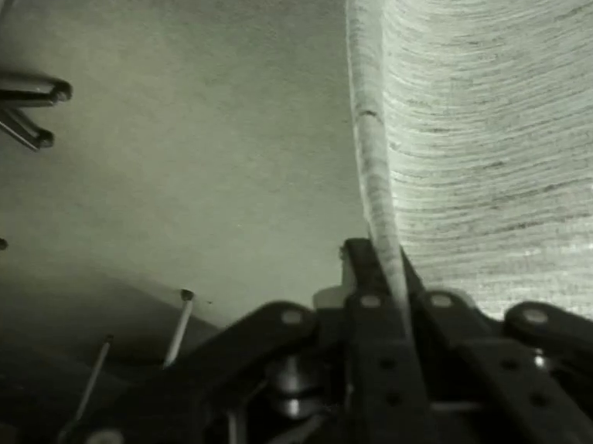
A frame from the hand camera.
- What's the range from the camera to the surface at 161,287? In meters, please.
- 3.30 m
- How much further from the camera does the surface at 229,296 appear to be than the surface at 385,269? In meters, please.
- 3.06 m
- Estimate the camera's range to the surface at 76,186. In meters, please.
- 2.56 m
